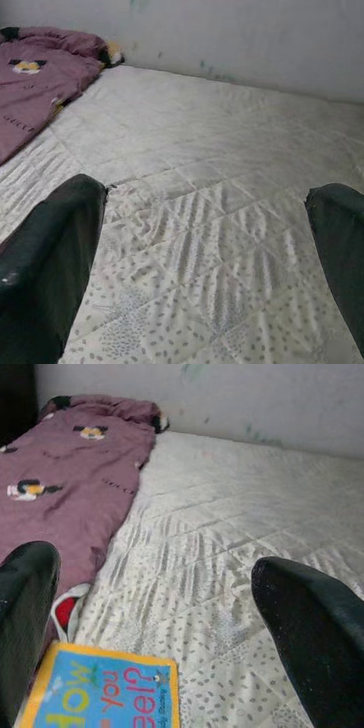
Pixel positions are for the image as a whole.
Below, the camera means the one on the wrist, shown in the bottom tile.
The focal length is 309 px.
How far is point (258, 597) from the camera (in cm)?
9.9
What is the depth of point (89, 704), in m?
0.381
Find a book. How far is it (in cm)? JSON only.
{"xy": [102, 694], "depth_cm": 39.5}
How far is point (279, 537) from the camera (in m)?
0.748
